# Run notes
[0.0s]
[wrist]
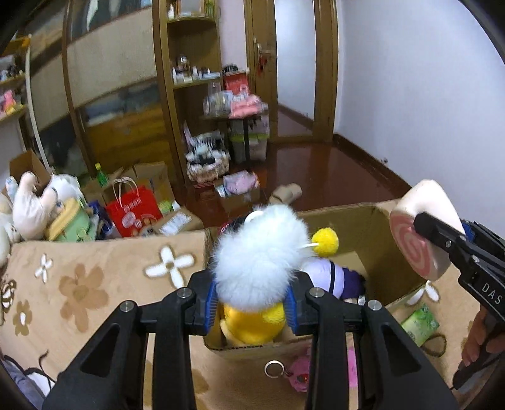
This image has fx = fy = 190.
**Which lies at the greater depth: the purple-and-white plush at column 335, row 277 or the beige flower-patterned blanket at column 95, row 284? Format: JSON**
{"value": "beige flower-patterned blanket"}

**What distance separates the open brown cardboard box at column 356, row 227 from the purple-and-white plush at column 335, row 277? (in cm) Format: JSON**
{"value_cm": 8.9}

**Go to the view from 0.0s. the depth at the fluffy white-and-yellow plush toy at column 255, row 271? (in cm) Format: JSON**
{"value_cm": 8.0}

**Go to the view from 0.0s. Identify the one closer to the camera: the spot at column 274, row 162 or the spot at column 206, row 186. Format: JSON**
{"value": "spot at column 206, row 186"}

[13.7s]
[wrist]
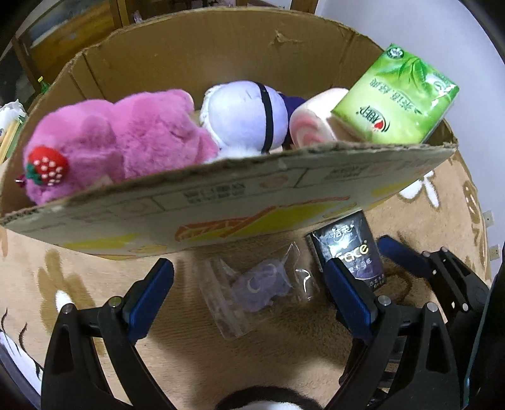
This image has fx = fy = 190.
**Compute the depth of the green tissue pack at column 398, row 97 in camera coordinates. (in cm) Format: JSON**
{"value_cm": 6.8}

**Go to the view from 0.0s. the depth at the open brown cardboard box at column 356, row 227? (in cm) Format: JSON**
{"value_cm": 26.6}

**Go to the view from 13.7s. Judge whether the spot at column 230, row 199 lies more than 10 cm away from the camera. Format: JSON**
{"value": false}

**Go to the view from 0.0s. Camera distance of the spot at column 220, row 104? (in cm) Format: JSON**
{"value_cm": 104.1}

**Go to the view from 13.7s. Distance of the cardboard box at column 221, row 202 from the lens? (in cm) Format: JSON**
{"value_cm": 5.8}

